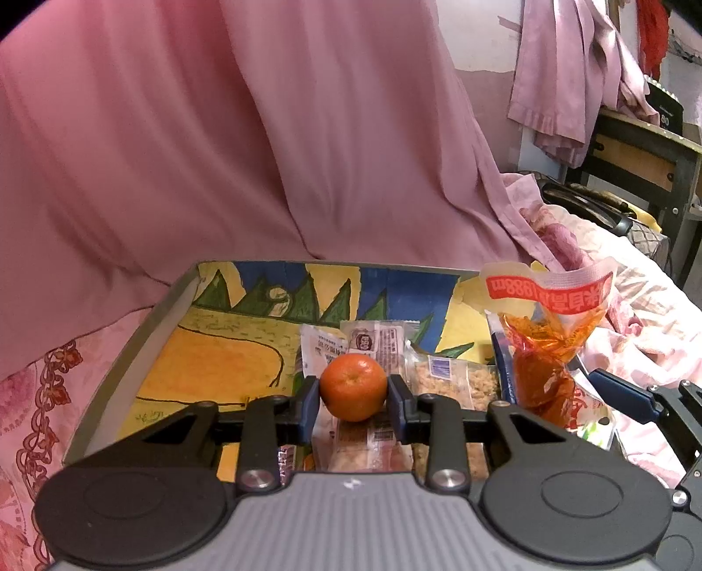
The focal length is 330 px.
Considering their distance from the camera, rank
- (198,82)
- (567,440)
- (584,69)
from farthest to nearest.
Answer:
1. (584,69)
2. (198,82)
3. (567,440)

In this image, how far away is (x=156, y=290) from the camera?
32.8cm

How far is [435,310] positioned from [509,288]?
15.7 centimetres

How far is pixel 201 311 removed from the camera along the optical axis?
303 mm

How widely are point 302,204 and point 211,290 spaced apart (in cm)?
17.9

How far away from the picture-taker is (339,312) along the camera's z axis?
1.007 feet

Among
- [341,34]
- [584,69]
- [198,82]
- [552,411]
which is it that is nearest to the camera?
[552,411]

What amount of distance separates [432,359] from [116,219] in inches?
13.94

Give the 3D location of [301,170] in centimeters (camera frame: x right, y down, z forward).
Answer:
(-6.7, -17.0, 38.8)

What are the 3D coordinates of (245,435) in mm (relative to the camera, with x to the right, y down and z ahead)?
(-28, 34, 76)

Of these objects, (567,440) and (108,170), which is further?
(108,170)

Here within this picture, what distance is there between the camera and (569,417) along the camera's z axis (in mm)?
145

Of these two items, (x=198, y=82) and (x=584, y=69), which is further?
(x=584, y=69)

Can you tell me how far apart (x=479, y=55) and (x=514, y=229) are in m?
0.373

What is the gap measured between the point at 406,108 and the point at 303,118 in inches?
5.47

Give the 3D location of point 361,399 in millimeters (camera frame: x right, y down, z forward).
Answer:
(3, 41, 136)

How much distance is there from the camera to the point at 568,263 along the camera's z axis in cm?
35.6

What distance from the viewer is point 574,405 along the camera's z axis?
14.6 centimetres

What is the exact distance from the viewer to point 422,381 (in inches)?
7.66

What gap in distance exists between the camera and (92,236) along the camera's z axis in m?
0.299

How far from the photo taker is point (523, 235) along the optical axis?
15.87 inches

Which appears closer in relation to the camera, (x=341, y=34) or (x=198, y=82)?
(x=198, y=82)

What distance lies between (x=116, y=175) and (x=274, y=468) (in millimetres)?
356
